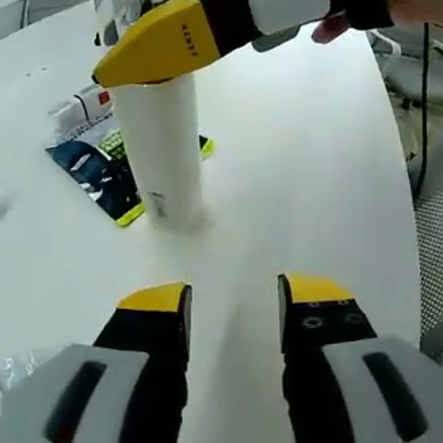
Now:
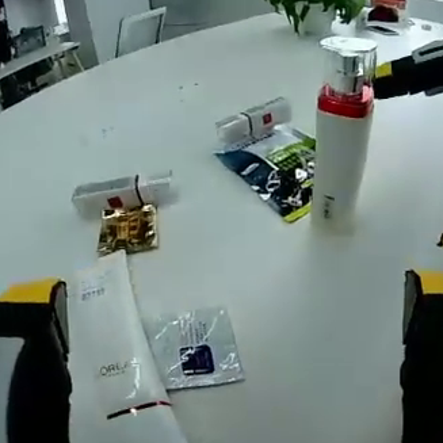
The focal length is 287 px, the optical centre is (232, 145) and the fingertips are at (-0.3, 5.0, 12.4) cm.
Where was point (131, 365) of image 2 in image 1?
out of view
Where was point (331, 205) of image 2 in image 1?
[161, 202]
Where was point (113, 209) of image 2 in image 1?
out of view
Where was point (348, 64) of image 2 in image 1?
[138, 7]
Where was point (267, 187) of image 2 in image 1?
[100, 183]
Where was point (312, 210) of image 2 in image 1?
[146, 209]
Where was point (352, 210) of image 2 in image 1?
[196, 204]
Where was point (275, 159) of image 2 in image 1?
[109, 146]
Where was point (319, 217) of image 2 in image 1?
[155, 217]
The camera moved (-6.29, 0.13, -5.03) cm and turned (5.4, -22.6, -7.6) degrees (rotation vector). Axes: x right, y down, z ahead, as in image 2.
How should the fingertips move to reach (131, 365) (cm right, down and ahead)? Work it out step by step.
Same point in image 1: out of view, so can't triangulate
Estimated depth ≈ 13.4 cm
Right of the camera ≈ -6.5 cm
Down from the camera ≈ 14.0 cm
Offset = (right, down, depth) - fingertips = (-6.5, 14.0, 13.4) - (-0.3, 5.0, 12.4) = (-6.2, 9.0, 1.0) cm
If I closed now, would that point be between the fingertips? no
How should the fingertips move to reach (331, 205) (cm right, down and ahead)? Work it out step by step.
Same point in image 1: (161, 202)
Lens distortion: too large to triangulate
Estimated depth ≈ 23.1 cm
Right of the camera ≈ 8.4 cm
Down from the camera ≈ 5.1 cm
Offset = (right, down, depth) - fingertips = (8.4, 5.1, 23.1) - (-0.3, 5.0, 12.4) = (8.7, 0.1, 10.7) cm
If I closed now, would that point be between the fingertips? no
